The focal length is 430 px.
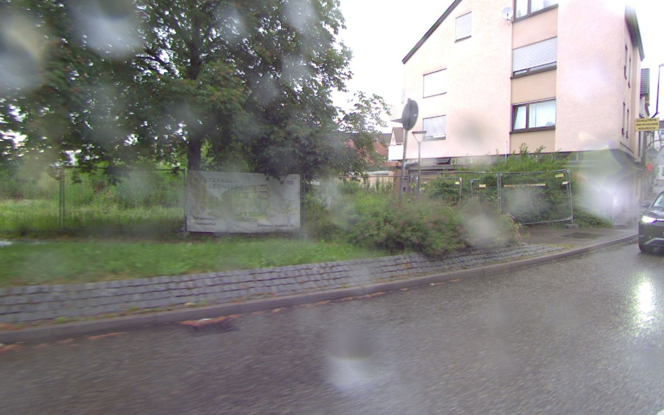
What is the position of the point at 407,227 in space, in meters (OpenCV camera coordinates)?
(1.39, 0.36, 8.12)

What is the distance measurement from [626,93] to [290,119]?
75.9 ft

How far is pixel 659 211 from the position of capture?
11.4m

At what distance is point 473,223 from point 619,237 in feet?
24.8

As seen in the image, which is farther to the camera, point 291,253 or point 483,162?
point 483,162

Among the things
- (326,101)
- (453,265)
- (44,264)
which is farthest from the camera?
(326,101)

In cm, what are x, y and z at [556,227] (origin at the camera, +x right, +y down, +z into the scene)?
(775, 66, 1526)

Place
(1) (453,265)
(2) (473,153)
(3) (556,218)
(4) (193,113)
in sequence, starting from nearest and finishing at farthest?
(1) (453,265) → (4) (193,113) → (3) (556,218) → (2) (473,153)

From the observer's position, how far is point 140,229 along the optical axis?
41.2 ft

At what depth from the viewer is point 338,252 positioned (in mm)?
7496

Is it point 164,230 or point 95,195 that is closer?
point 164,230

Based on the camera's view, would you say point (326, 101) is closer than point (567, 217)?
Yes

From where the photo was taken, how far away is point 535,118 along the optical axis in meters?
21.6

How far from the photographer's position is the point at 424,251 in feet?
26.7

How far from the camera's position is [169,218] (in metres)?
15.1

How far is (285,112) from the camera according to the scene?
12046 millimetres

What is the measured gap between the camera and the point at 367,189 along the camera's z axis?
87.5 ft

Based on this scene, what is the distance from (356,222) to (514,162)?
1200 cm

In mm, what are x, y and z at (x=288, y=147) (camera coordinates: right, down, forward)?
(-1106, -1462, 10794)

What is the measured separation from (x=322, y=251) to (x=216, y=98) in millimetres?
4486

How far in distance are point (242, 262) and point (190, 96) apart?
553 cm

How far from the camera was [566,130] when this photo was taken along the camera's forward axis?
19.8 meters

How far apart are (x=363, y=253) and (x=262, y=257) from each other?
1.95 metres
